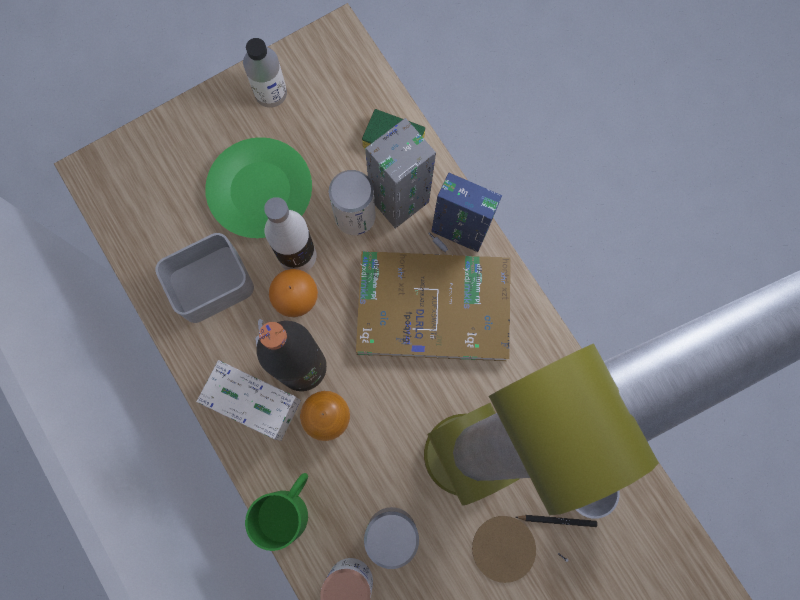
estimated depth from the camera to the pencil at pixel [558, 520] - 111.6 cm
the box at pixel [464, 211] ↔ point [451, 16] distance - 121.4 cm
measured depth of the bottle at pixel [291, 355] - 94.3 cm
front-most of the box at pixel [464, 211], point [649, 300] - The box at pixel [464, 211]
